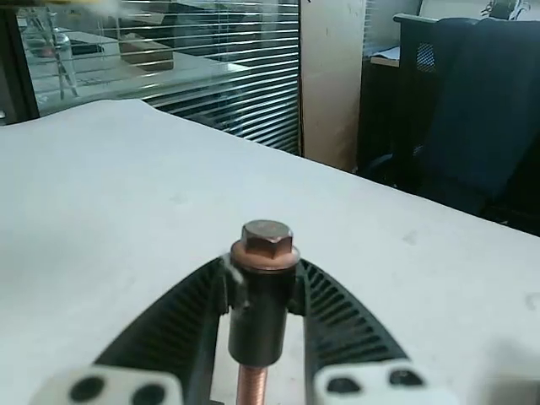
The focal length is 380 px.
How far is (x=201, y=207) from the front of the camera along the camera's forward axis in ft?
1.382

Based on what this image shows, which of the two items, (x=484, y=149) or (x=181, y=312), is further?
(x=484, y=149)

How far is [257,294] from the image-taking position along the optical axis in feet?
0.391

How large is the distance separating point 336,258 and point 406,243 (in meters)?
0.080

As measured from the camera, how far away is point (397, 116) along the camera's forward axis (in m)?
0.744

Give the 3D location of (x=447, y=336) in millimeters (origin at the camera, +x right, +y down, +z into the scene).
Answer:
(125, 98, 281)

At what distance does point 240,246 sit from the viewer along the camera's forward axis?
124mm

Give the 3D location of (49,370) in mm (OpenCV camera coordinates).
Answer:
(-141, 104, 235)

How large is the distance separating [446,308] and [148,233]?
27.5 cm

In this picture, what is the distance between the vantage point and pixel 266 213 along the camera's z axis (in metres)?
0.416

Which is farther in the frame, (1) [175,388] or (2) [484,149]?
(2) [484,149]

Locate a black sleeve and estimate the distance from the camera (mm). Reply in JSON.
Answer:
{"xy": [257, 316], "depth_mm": 123}

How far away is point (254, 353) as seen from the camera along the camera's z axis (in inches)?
5.07

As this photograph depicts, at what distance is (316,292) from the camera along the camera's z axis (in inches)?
4.32

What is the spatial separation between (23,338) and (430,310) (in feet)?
0.965

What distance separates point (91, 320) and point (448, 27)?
574mm

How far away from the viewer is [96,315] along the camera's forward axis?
0.274 meters

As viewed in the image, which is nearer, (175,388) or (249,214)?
(175,388)
